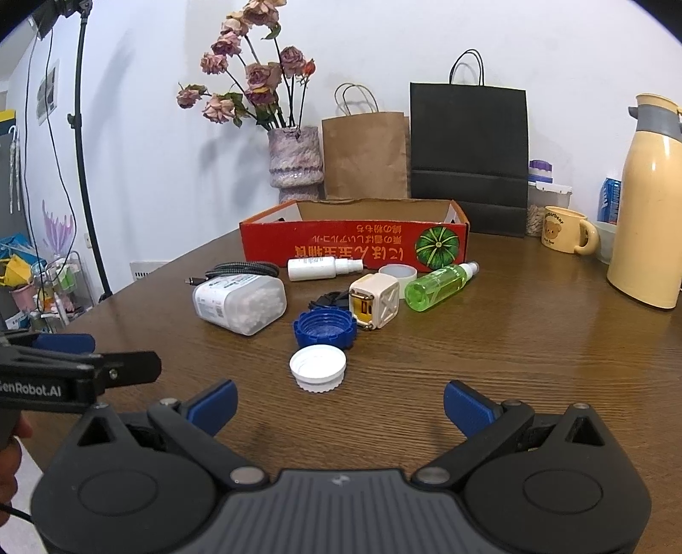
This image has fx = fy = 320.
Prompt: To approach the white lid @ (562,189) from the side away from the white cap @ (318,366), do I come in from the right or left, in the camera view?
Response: Right.

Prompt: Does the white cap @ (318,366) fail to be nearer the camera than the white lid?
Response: No.

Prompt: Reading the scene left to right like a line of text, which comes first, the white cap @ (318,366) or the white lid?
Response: The white cap.

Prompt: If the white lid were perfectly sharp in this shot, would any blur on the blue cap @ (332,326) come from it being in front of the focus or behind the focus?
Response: In front of the focus.

